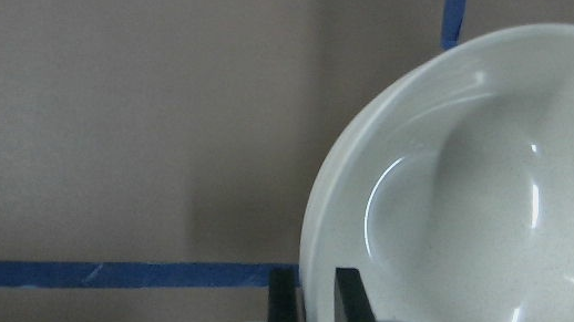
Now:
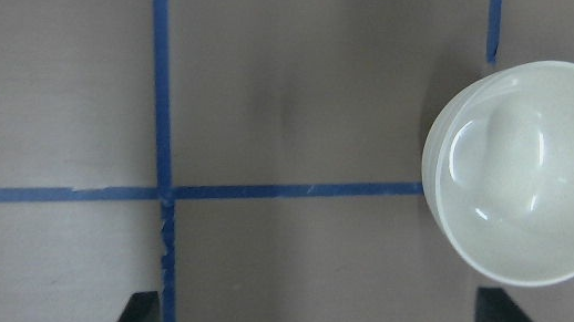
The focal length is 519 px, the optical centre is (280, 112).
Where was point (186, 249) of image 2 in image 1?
out of view
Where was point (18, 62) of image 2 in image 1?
out of view
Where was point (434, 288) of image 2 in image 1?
out of view
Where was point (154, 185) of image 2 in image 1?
out of view
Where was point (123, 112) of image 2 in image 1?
out of view
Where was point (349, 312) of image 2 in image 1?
out of view
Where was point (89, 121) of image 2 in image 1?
out of view
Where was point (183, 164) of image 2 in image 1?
out of view
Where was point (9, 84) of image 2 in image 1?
out of view
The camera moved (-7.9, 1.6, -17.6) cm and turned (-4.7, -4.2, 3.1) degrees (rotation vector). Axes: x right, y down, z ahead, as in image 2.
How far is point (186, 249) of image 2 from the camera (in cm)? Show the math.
Match in image 1: out of view, so can't triangulate
Estimated depth ~ 38.4 cm
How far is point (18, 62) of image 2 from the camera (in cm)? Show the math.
Match in image 1: out of view, so can't triangulate
Estimated depth ~ 34.3 cm
